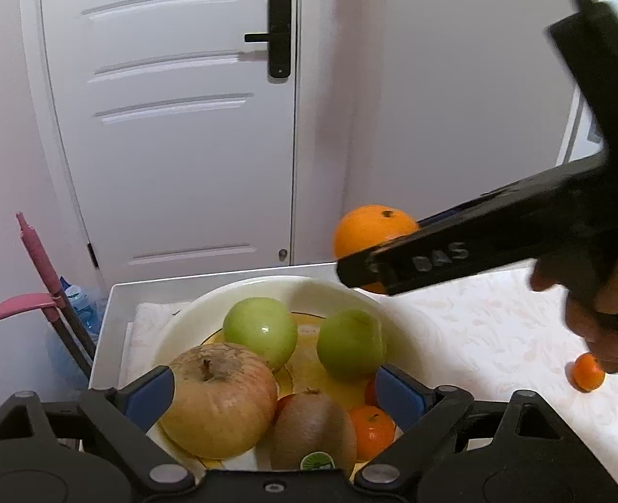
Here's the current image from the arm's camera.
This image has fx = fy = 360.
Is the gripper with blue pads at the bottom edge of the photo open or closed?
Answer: It is open
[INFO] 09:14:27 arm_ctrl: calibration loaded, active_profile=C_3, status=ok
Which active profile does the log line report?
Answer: The active profile is C_3.
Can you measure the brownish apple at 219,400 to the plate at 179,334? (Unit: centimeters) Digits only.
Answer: 9.9
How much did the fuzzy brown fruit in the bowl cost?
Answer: Can't tell from the photo
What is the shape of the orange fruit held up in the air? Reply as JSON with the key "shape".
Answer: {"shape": "round"}
